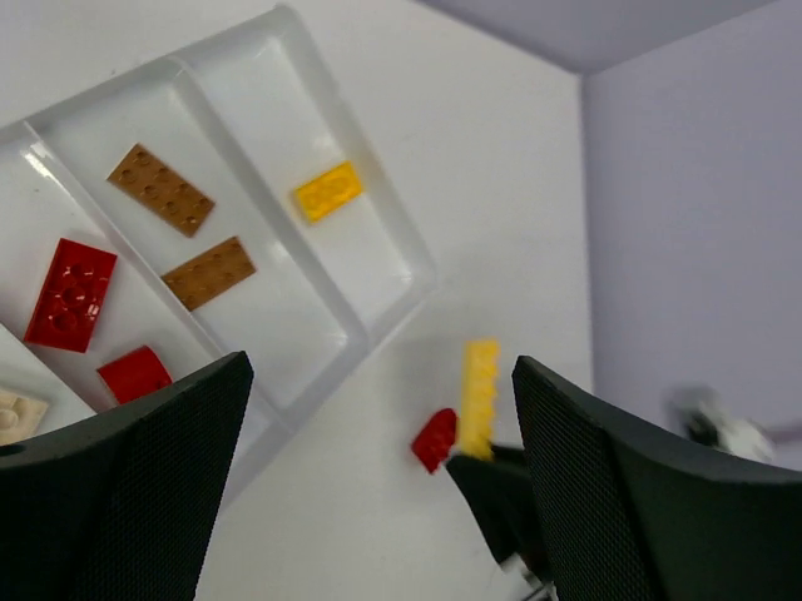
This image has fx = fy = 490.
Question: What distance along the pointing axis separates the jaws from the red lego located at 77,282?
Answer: 4.4 in

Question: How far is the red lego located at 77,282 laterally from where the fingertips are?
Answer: Left by 7.4 in

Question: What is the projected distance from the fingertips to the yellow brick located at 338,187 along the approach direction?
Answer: 10.1 in

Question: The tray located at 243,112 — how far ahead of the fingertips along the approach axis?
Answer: 10.7 in

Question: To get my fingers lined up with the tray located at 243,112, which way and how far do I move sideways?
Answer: Left by 4.7 in

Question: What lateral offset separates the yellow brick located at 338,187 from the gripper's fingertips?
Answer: Left by 1.9 in

